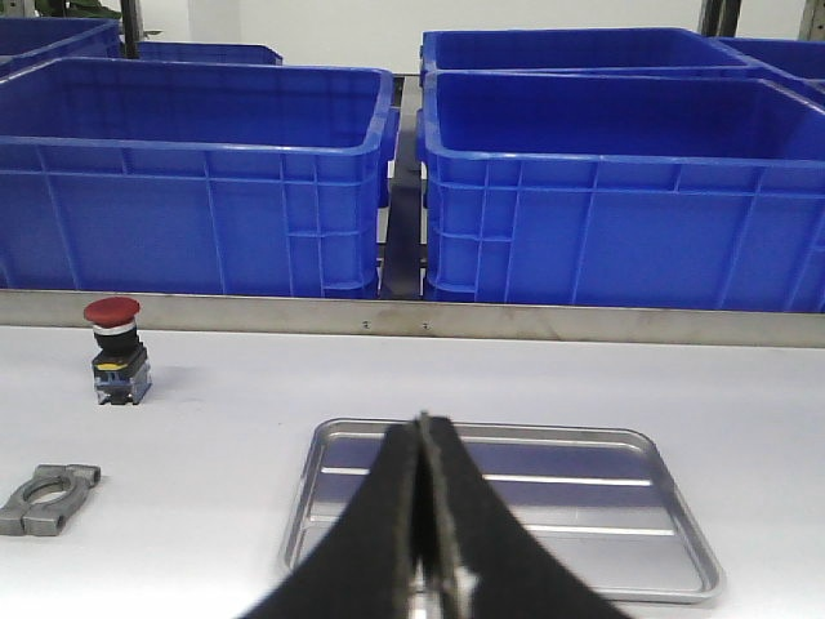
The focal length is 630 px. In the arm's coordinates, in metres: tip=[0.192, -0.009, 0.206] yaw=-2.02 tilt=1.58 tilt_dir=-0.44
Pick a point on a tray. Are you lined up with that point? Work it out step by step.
Tray: at (591, 490)
Going straight down, the gripper lands: below the picture
Gap right in the picture ≈ 0.113 m
Gap up in the picture ≈ 0.237 m
Picture right, in the arm's axes = (cos(yaw), sin(yaw)) = (cos(-2.02), sin(-2.02)) = (-0.434, -0.901)
Picture up, in the arm's axes = (-sin(yaw), cos(yaw)) = (0.901, -0.434)
Move = gap right × picture right + gap up × picture up = 0.113 × (-0.434, -0.901) + 0.237 × (0.901, -0.434) = (0.164, -0.205) m
Goal = tip + move = (0.192, -0.009) + (0.164, -0.205) = (0.356, -0.214) m
Distance to move = √(0.164² + (-0.205)²) = 0.263 m
Lined up (within 0.02 m)? 0.263 ≥ 0.02, so no
